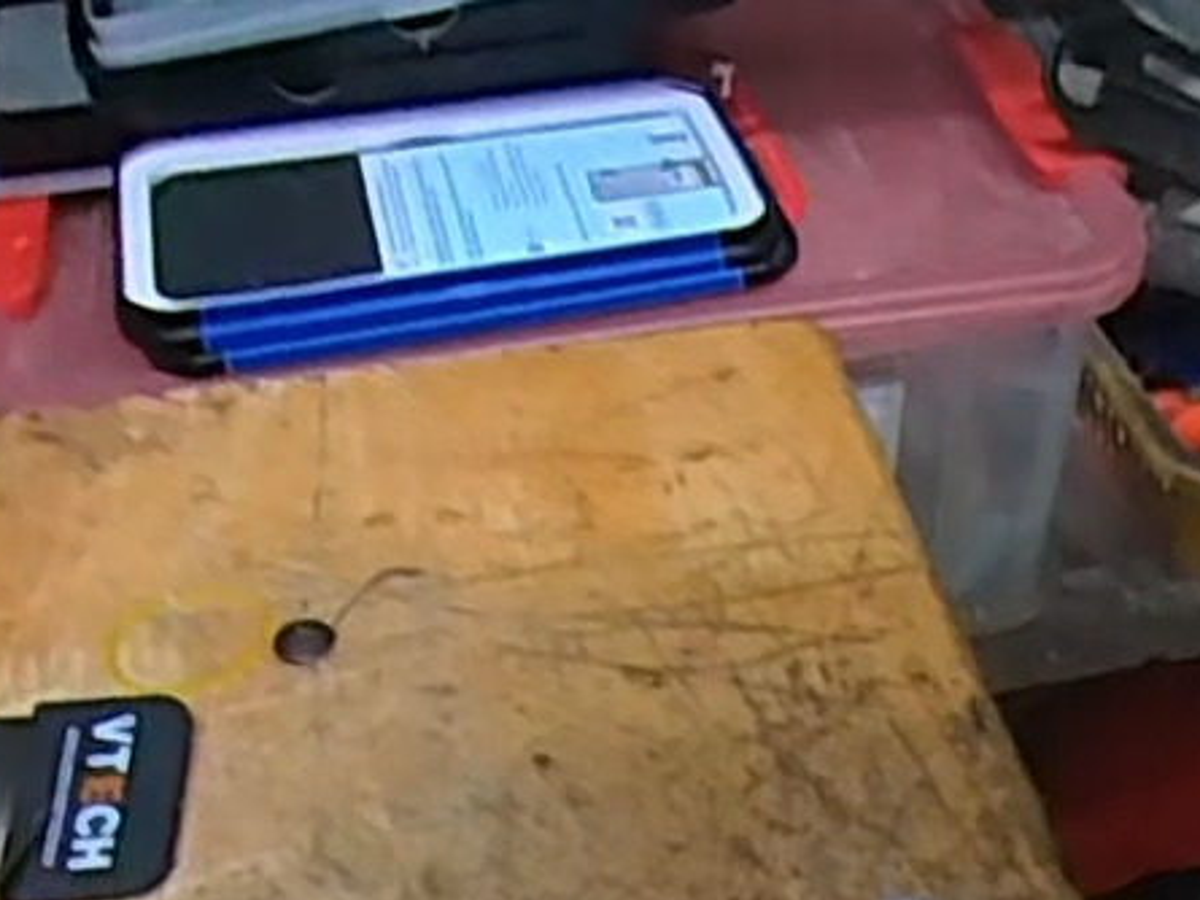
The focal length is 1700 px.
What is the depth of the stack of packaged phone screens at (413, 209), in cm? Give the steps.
Edges: (115, 272), (758, 170)
Physical size ≈ 17.1 cm
Size in pixels = √((758 − 115)² + (272 − 170)²) = 651 px
Distance = focal length × physical size / size in pixels = 1700 × 17.1 / 651 = 44.7 cm
